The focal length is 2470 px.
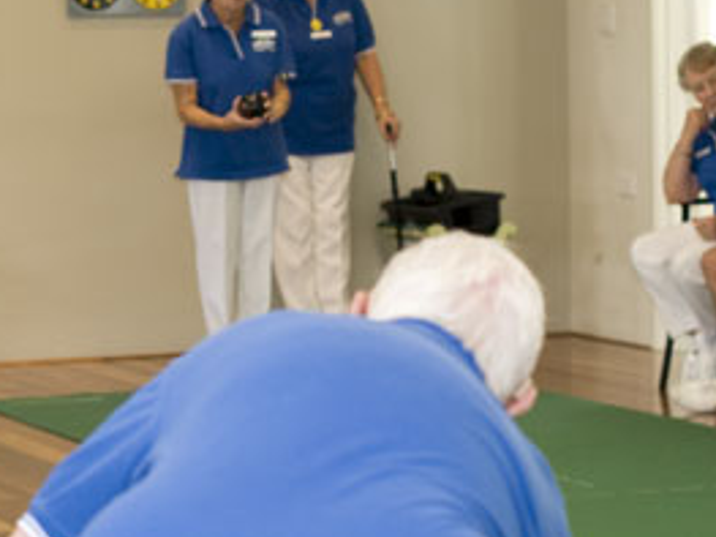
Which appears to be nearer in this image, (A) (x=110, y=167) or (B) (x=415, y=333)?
(B) (x=415, y=333)

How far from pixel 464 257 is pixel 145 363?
261 inches

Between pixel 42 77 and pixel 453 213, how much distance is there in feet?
4.98

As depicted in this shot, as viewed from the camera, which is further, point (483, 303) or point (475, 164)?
point (475, 164)

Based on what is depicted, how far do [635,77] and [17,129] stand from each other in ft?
7.35

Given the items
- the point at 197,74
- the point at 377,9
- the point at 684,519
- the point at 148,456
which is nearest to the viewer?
the point at 148,456

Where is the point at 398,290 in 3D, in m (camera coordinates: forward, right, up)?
(2.16, 0.04, -0.02)

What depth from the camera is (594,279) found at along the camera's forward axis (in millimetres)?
9399

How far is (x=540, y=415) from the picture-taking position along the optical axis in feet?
23.2

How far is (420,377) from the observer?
1.93 meters

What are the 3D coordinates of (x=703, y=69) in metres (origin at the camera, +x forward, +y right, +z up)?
(7.55, 1.04, 0.60)

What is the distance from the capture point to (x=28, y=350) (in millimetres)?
8762

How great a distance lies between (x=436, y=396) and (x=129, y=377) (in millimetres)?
6409

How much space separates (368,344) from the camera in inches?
76.4

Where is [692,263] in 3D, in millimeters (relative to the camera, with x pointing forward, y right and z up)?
(7488, 996, 16)

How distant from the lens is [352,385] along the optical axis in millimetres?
1897

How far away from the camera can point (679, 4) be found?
8.83 m

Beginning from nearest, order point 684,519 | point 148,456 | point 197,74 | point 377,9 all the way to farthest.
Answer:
point 148,456, point 684,519, point 197,74, point 377,9

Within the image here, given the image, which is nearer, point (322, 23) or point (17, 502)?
point (17, 502)

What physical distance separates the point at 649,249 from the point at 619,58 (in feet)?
5.36

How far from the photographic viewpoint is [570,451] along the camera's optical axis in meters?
6.38

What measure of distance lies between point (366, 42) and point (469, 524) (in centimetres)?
657

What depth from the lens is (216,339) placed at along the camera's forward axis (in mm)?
2027
